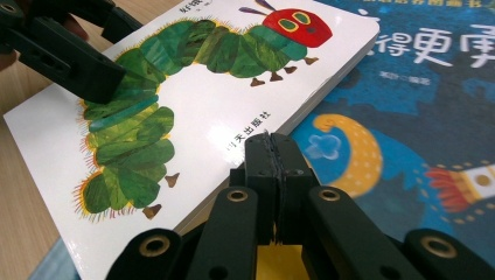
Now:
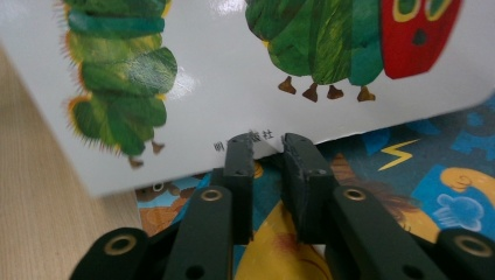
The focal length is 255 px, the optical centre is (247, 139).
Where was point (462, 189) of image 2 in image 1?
[328, 129]
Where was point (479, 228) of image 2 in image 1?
[336, 155]
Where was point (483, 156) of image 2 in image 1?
[345, 103]
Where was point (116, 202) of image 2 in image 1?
hidden
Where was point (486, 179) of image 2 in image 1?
[345, 119]
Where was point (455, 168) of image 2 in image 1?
[325, 114]
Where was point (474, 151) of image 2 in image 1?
[340, 100]
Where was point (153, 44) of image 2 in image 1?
moved
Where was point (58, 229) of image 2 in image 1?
out of view
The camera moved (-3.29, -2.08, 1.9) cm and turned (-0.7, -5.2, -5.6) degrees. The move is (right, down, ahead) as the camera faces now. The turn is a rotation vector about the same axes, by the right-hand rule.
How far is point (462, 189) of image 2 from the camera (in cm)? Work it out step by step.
Match in image 1: (328, 129)
Lens distortion: small
Corrected for the turn = (328, 129) rotated by (0.7, 5.2, 5.6) degrees = (355, 135)
Disparity in x = 355 - 462 = -107 px
Pixels from centre = 355 - 247 = 108 px
Depth = (focal length * move right - pixels from centre * move ahead) / disparity = (255 * (-3.29) - 108 * 1.9) / (-107) = (-838.95 - 205.2) / (-107) = -1044.15 / (-107) = 9.8 cm
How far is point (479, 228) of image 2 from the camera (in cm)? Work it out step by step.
Match in image 1: (336, 155)
Lens distortion: small
Corrected for the turn = (336, 155) rotated by (0.7, 5.2, 5.6) degrees = (361, 162)
Disparity in x = 361 - 479 = -118 px
Pixels from centre = 361 - 247 = 114 px
Depth = (focal length * move right - pixels from centre * move ahead) / disparity = (255 * (-3.29) - 114 * 1.9) / (-118) = (-838.95 - 216.6) / (-118) = -1055.55 / (-118) = 8.9 cm
